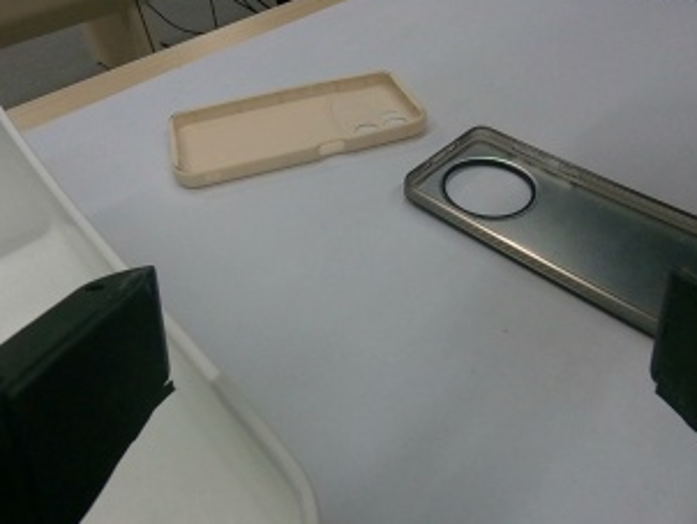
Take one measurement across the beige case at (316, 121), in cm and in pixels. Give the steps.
Actual size ≈ 17.0 cm
Edge pixels: (172, 153), (414, 101)
Size in pixels = sqrt((414 - 172)^2 + (153 - 101)^2) = 248 px
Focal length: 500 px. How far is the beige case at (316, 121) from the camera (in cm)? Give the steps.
Depth = focal length * actual size / size in pixels = 500 * 17.0 / 248 = 34.3 cm
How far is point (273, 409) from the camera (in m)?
0.200
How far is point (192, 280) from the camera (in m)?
0.251
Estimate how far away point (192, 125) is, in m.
0.356
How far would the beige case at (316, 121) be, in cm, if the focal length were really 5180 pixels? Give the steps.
Depth = focal length * actual size / size in pixels = 5180 * 17.0 / 248 = 355.1 cm
